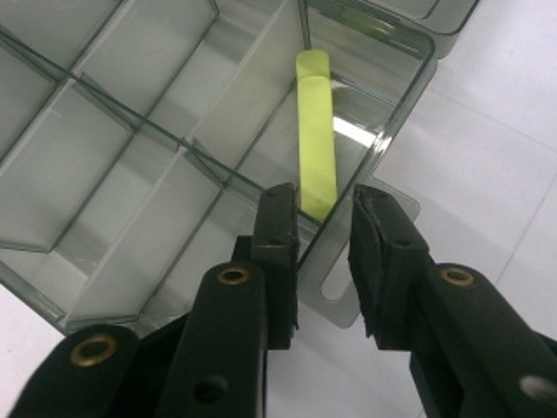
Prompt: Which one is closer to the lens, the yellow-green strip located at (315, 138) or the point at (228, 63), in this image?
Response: the yellow-green strip located at (315, 138)

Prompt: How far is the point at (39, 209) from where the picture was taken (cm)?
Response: approx. 14.4 cm

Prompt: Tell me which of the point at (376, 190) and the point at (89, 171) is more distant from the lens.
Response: the point at (89, 171)

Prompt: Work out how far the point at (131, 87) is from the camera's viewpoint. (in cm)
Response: approx. 15.1 cm

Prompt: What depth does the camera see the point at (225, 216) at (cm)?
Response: approx. 15.0 cm

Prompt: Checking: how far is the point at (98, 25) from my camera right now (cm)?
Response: approx. 18.2 cm

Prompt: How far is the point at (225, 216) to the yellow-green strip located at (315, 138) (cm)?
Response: approx. 4.7 cm

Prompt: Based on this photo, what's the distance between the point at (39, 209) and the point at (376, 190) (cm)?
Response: approx. 12.4 cm

